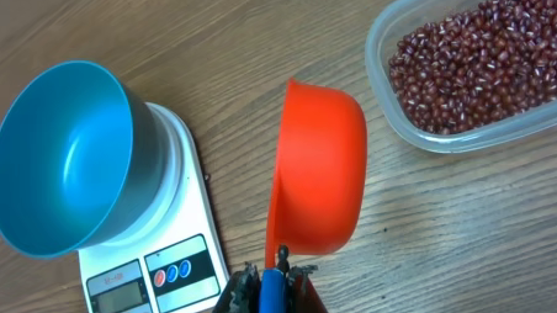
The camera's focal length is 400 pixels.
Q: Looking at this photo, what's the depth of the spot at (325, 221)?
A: 12.0 cm
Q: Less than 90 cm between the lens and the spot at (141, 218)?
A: yes
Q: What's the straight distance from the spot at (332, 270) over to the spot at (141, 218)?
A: 17.5 cm
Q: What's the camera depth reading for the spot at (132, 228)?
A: 36.4 cm
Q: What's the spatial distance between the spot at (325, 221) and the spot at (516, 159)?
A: 24.1 cm
